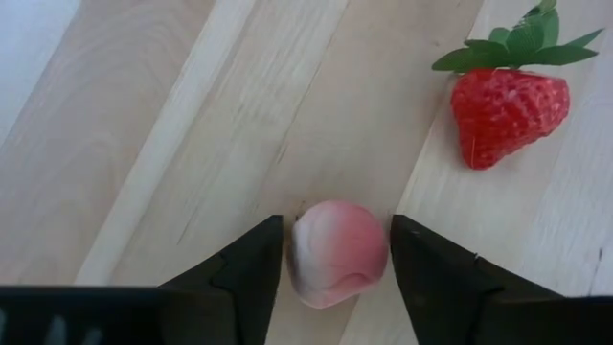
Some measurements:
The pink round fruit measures 3.3 centimeters across.
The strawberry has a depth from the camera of 9.5 centimeters.
